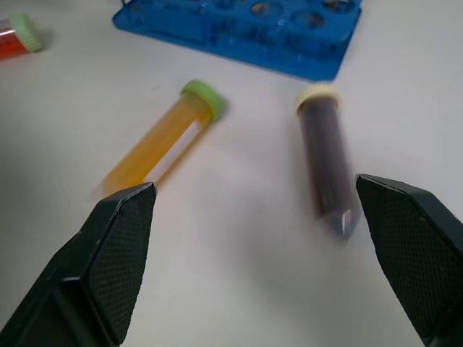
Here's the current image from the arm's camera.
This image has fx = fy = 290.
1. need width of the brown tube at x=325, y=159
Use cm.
Something like 2.7 cm.
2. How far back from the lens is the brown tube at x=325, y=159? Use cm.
It's about 18.9 cm away.
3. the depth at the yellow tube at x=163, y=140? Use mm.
About 205 mm from the camera.
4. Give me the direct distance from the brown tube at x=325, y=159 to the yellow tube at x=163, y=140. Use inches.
They're about 4.4 in apart.
